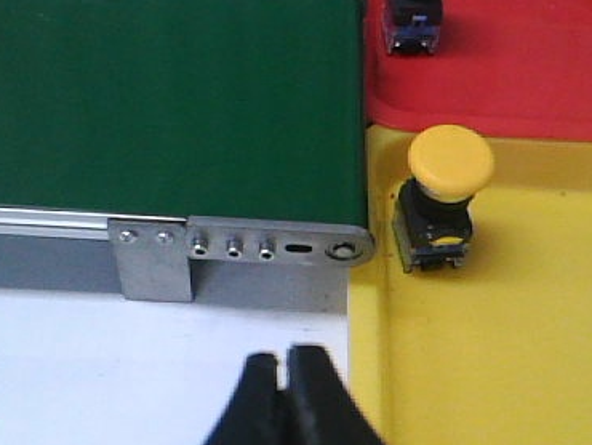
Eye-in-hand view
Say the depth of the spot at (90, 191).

0.335 metres.

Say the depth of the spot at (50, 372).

0.363 metres.

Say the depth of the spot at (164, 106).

0.362 metres.

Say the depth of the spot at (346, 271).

0.401 metres.

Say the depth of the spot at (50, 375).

0.362 metres.

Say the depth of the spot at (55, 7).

0.393 metres.

